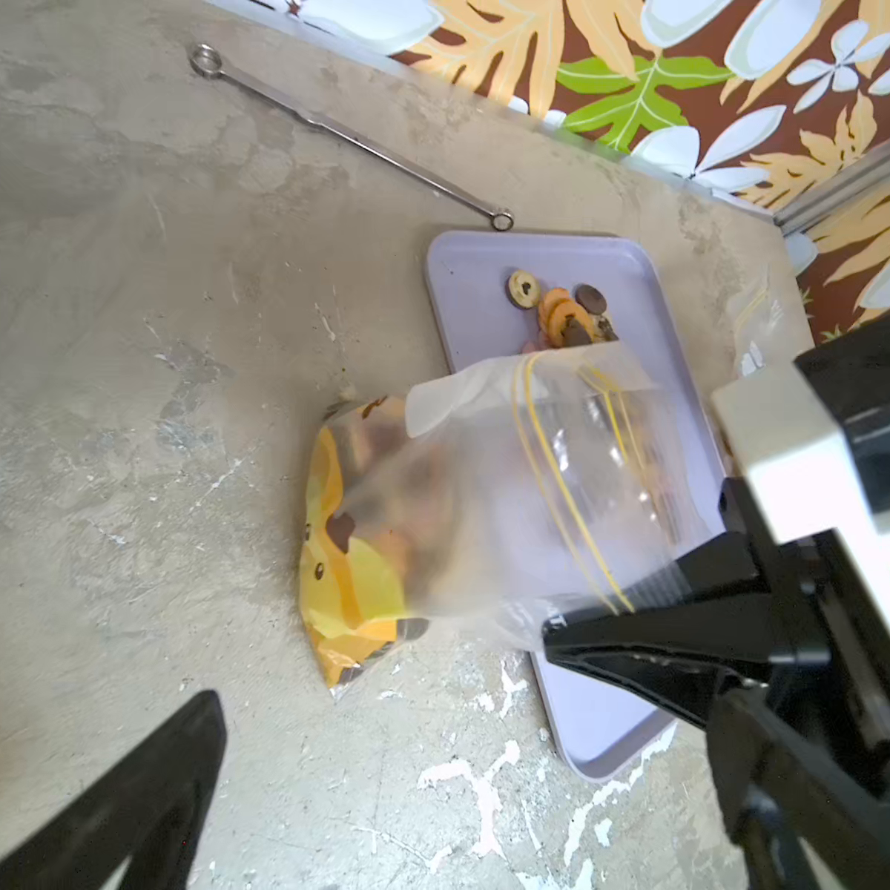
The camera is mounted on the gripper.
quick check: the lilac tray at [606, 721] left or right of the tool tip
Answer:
Right.
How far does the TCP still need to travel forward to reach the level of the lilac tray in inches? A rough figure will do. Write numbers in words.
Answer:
Seven inches.
